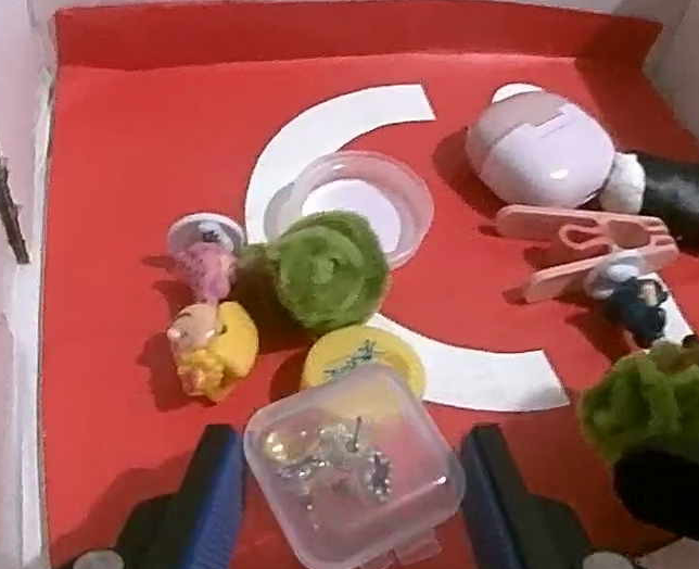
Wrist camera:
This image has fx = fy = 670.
Q1. Quick one: depth of the point at (61,376)?
A1. 15.5 centimeters

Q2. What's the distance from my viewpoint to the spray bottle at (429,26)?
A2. not in the image

Q3. Is the point at (253,4) nearer than 9.9 centimeters to the camera or not? True or false?
A3. false

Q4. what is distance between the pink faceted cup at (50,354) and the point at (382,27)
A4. no pink faceted cup visible

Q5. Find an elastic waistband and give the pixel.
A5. no elastic waistband visible

Q6. Locate a green fuzzy ball and estimate the distance from the camera (centimetres).
A6. (677,402), 11.9 centimeters

